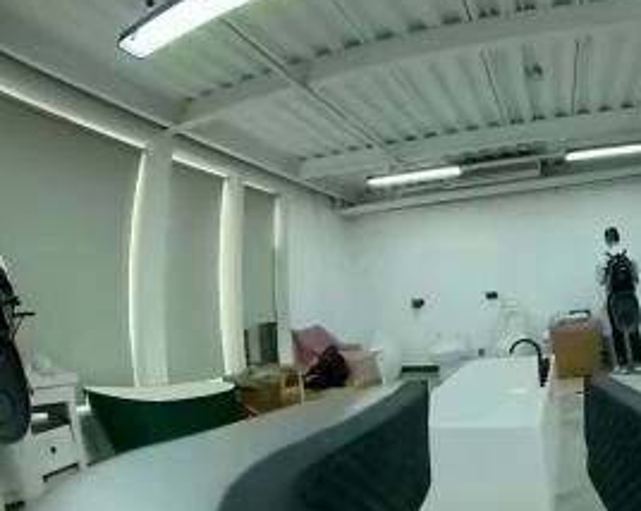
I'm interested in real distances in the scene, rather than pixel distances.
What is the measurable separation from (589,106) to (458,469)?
323.0 cm

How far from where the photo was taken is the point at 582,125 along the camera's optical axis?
2.69 metres

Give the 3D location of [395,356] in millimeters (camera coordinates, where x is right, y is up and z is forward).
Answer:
(958, -1416, 4971)

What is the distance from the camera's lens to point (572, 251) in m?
3.82

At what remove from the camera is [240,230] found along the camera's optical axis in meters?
4.13

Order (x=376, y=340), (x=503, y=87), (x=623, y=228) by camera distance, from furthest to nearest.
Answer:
(x=376, y=340), (x=623, y=228), (x=503, y=87)

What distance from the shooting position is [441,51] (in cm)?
191.6

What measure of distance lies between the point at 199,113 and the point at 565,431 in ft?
12.57

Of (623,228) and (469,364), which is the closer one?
(469,364)

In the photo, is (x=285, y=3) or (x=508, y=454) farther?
(x=285, y=3)

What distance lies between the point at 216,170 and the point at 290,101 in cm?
119.2

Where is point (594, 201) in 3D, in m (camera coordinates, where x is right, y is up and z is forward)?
(3.428, 0.655, 3.662)

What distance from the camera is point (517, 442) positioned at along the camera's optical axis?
4.563 feet

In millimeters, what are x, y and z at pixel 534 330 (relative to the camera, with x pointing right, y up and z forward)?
(2645, -1076, 4091)

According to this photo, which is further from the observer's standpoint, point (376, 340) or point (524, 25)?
point (376, 340)

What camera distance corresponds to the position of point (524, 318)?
13.617ft

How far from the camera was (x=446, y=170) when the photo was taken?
12.442 feet

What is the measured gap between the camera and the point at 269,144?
4.09 metres

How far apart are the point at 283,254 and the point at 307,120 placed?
174.2 centimetres

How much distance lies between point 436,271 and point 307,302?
1.78m

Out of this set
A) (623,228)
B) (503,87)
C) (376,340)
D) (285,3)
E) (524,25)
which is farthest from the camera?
(376,340)

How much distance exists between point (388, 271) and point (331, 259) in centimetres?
84.0

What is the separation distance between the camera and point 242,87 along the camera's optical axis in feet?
9.26
